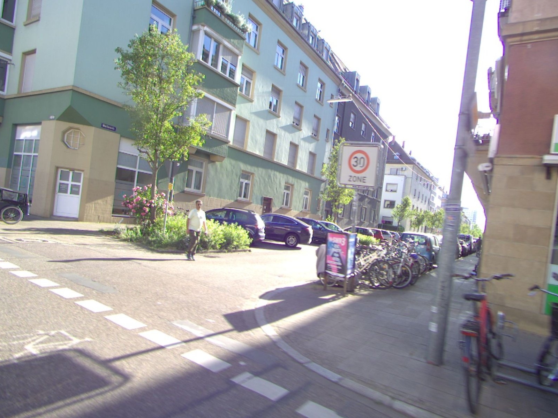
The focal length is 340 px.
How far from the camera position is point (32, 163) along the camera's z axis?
1603cm

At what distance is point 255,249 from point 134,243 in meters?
5.29

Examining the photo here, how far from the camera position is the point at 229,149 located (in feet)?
72.9

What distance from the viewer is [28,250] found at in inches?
306

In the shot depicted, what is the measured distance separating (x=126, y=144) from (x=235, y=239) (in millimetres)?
7474

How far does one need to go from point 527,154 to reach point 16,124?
809 inches

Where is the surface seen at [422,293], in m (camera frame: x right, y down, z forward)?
(3.49, 1.96, 8.19)

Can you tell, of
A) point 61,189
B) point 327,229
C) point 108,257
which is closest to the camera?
point 108,257

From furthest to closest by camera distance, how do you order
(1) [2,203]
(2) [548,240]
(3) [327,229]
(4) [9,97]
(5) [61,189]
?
(3) [327,229] > (4) [9,97] > (5) [61,189] > (1) [2,203] > (2) [548,240]

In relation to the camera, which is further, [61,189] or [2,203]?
[61,189]

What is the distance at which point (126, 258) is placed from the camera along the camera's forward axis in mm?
8315

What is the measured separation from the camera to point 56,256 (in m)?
7.43

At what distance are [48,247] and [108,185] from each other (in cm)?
785

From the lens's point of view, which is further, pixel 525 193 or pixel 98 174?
pixel 98 174

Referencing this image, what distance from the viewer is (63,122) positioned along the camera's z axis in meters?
14.7

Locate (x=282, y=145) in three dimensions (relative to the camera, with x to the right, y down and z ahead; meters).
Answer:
(0.27, -4.82, 27.12)

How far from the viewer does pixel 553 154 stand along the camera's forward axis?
18.2ft

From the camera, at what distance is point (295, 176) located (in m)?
29.3

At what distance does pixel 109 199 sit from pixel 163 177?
3112 mm

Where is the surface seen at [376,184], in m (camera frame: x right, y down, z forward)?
(2.03, -0.50, 7.09)

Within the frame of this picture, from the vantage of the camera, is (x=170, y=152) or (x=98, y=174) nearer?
(x=170, y=152)

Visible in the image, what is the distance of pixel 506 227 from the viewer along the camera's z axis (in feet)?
19.1

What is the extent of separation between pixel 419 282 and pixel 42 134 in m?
16.1
